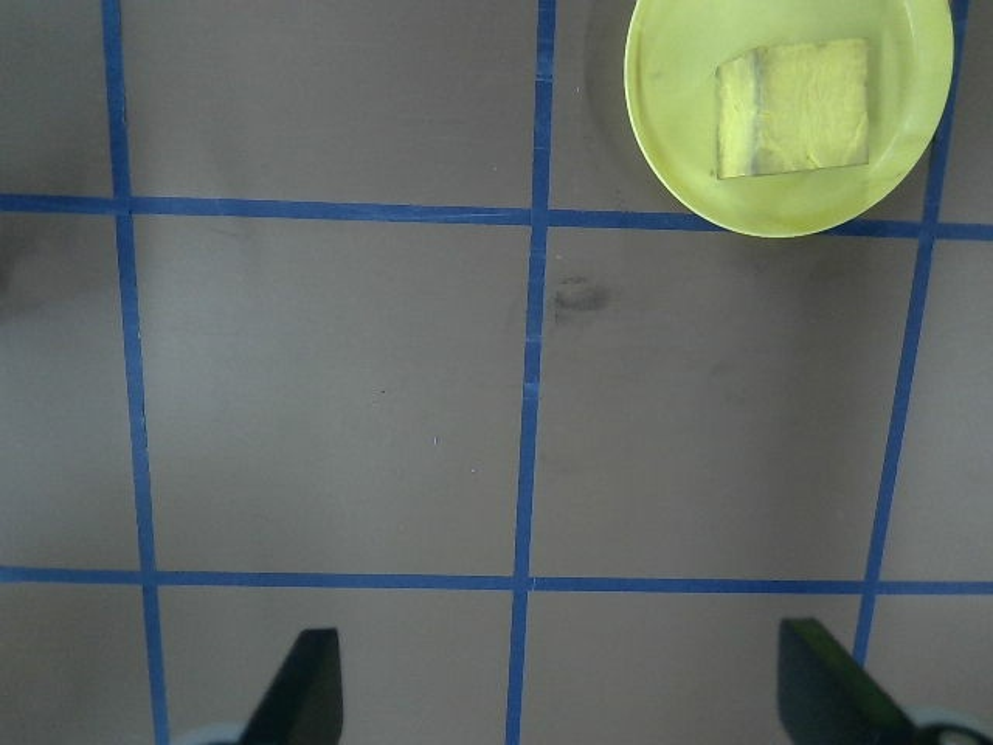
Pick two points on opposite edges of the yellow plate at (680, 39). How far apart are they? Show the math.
Real span ~ 17.6 cm
Edge pixels: (630, 118), (939, 118)
Span in the image = 939 - 630 = 309 px
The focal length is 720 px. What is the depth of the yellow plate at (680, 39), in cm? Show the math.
Distance from the camera = focal length * real span / span in the image = 720 * 17.6 / 309 = 41.0 cm
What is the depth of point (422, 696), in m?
0.497
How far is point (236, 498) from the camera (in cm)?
46.1
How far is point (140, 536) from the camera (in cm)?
46.4
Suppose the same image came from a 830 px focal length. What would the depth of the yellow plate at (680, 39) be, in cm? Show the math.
Distance from the camera = focal length * real span / span in the image = 830 * 17.6 / 309 = 47.3 cm
